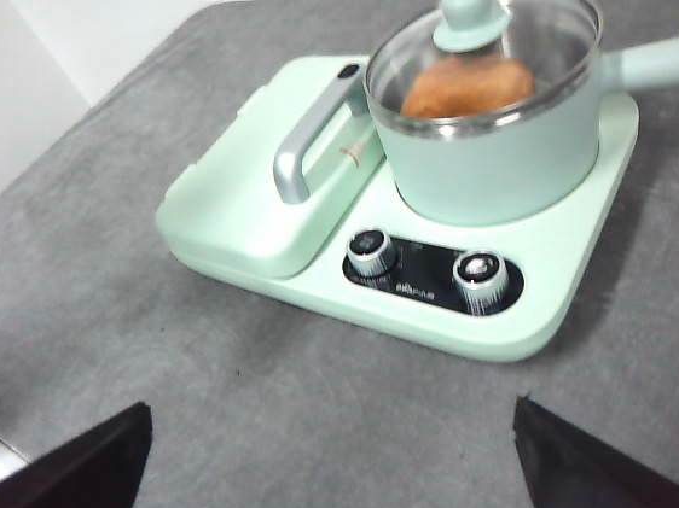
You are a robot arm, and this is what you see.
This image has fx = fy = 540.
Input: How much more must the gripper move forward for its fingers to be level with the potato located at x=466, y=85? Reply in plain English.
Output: Depth-wise, along the approach, the potato located at x=466, y=85 lies in front of the fingers by 28.0 centimetres.
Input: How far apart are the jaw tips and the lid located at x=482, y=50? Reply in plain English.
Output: The distance from the fingertips to the lid located at x=482, y=50 is 31.4 centimetres.
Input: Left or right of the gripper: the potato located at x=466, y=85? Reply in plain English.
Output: The potato located at x=466, y=85 lies to the gripper's right.
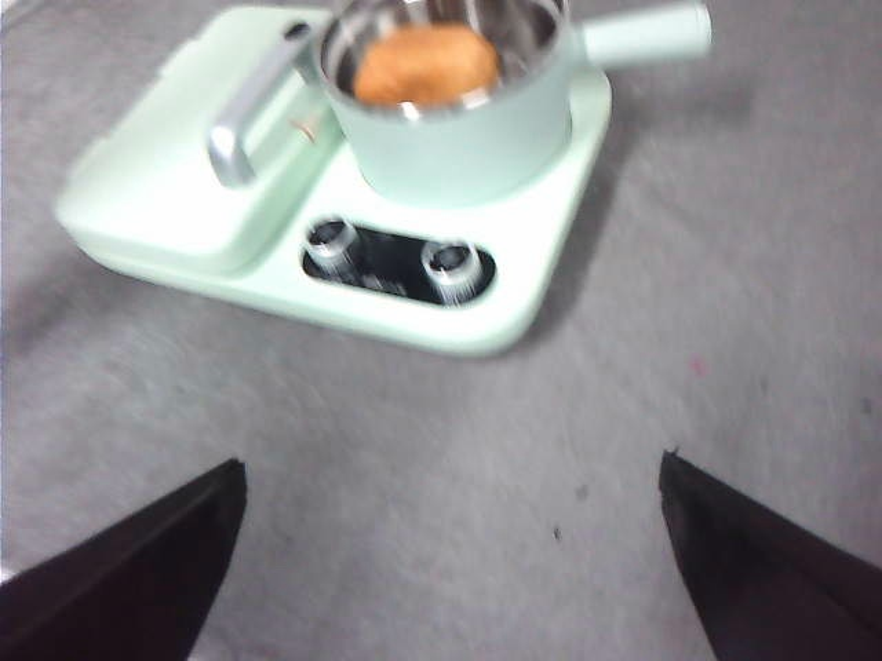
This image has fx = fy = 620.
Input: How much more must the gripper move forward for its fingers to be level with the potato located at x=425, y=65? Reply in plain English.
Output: Depth-wise, along the approach, the potato located at x=425, y=65 lies in front of the fingers by 29.1 centimetres.
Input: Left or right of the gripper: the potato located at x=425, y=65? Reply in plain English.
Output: The potato located at x=425, y=65 lies to the gripper's left.
